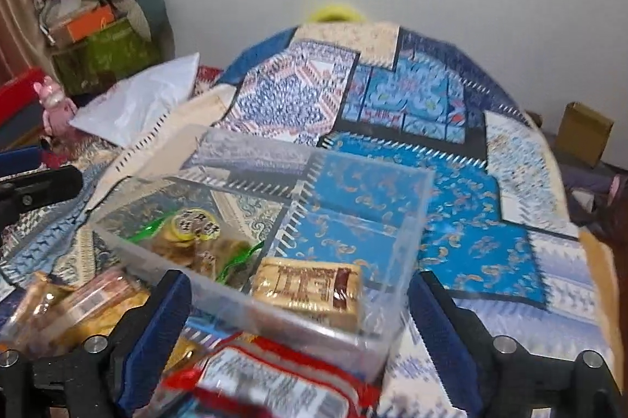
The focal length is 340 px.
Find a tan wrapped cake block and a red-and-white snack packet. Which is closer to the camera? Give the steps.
Tan wrapped cake block: at (308, 285), depth ≈ 21.6 cm
Red-and-white snack packet: at (275, 397), depth ≈ 15.6 cm
Comparison: 15.6 < 21.6
Closer to the camera: red-and-white snack packet
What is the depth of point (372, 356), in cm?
17.2
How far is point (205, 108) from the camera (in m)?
0.514
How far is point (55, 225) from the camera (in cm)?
40.5
